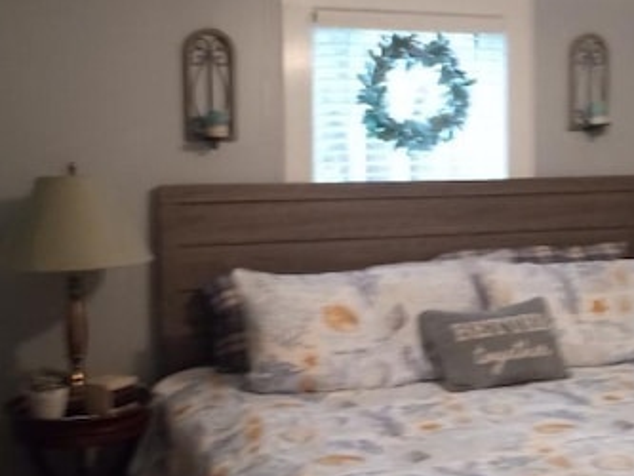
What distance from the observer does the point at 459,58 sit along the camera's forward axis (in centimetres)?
373

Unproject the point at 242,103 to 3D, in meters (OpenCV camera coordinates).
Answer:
(-0.26, -0.47, 3.46)

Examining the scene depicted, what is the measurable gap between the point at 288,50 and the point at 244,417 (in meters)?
1.42

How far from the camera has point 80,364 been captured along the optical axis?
3096mm

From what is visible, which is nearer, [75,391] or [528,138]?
[75,391]

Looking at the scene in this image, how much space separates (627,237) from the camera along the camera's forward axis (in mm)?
3901

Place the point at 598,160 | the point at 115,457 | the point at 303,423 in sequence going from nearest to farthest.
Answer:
the point at 303,423, the point at 115,457, the point at 598,160

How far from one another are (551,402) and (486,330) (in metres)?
0.33

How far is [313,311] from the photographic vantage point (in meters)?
3.02

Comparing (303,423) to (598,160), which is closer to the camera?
(303,423)

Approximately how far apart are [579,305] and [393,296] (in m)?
0.66

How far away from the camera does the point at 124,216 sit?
10.2ft

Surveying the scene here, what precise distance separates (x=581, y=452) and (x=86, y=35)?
6.83 ft

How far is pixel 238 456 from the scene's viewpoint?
7.84 feet

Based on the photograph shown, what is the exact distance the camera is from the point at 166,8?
11.0ft

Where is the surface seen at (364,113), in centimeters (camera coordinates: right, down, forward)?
(18, -46, 361)

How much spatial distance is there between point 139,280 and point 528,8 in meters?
1.82

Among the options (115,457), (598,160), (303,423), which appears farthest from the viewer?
(598,160)

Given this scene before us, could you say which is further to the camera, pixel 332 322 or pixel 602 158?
pixel 602 158

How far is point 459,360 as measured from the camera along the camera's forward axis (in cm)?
294

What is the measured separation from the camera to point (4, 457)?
3283 mm

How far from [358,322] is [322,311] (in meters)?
0.12

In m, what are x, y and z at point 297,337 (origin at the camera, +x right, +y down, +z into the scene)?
(-0.06, 0.30, 2.95)
